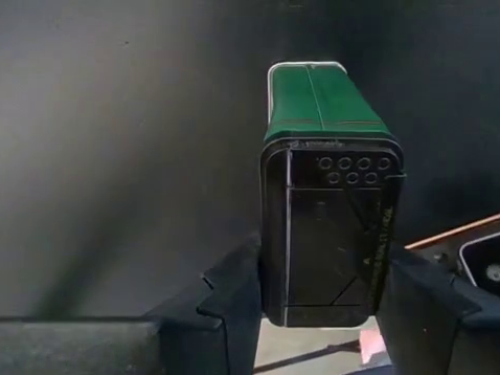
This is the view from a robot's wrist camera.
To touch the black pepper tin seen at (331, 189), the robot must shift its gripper 1 mm right, 30 mm up and 26 mm back.
